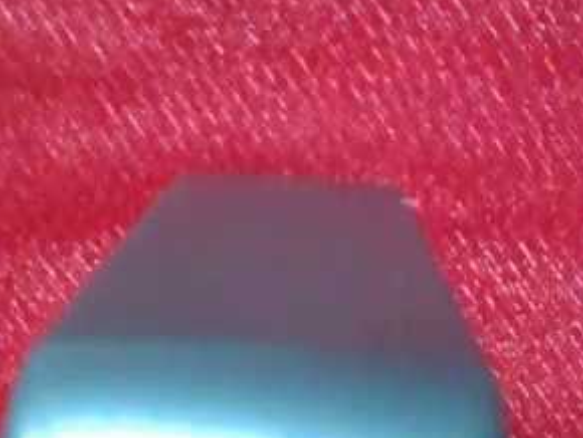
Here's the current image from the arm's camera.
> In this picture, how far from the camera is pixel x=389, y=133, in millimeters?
170 mm.
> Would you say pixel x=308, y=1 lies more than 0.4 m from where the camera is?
no
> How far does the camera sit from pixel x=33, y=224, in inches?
About 6.9 in from the camera.
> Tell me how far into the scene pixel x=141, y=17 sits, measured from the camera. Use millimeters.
About 168 mm.
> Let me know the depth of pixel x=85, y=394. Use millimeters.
81 mm or so.
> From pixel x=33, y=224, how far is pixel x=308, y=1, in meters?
I'd say 0.050 m.
